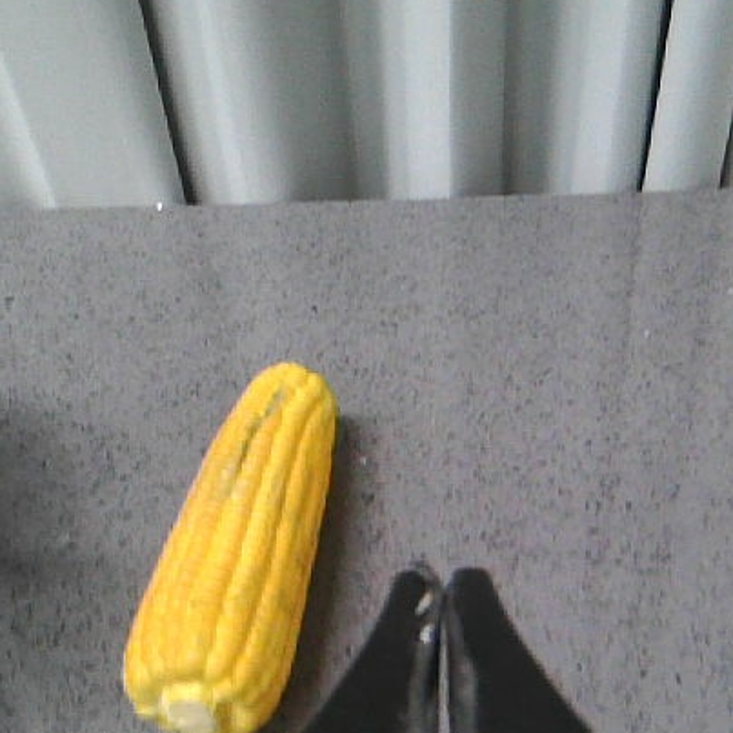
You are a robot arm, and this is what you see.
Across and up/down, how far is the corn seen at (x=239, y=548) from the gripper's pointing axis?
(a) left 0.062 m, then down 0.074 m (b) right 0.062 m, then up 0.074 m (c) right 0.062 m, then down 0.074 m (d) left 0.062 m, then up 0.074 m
(a) left 0.062 m, then down 0.074 m

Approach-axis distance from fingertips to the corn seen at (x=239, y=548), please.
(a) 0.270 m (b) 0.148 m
(b) 0.148 m

